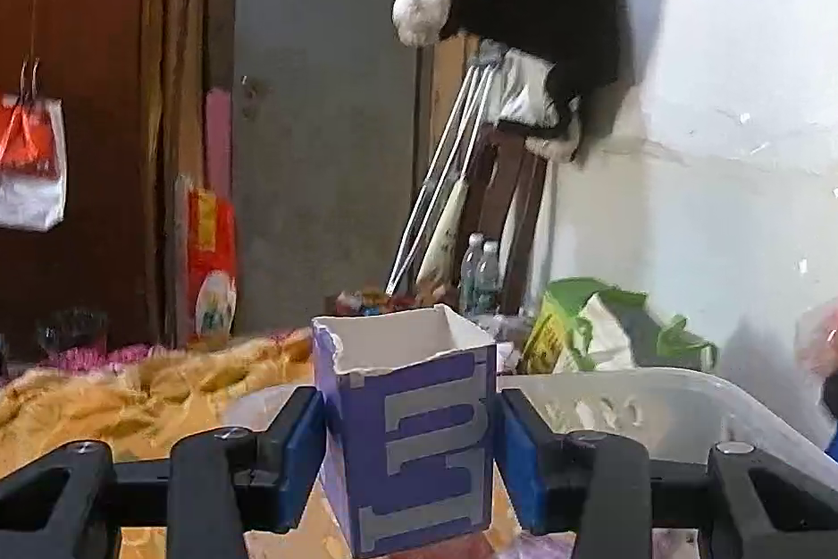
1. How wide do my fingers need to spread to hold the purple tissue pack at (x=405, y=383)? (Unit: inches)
It measures about 1.4 in.
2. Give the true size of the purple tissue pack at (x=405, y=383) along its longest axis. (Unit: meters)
Probably 0.057 m.
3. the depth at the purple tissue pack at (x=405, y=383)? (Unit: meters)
Looks like 0.139 m.
